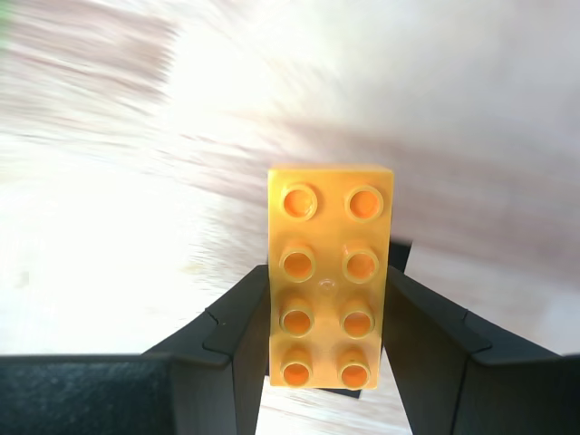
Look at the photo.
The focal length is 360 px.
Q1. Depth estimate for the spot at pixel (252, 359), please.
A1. 7.3 centimetres

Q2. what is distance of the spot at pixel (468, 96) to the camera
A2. 18.1 centimetres

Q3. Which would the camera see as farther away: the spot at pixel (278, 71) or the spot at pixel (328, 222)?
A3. the spot at pixel (278, 71)

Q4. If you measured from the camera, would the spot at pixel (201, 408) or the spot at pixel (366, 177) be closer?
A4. the spot at pixel (201, 408)

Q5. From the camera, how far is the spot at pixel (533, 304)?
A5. 18.9 centimetres

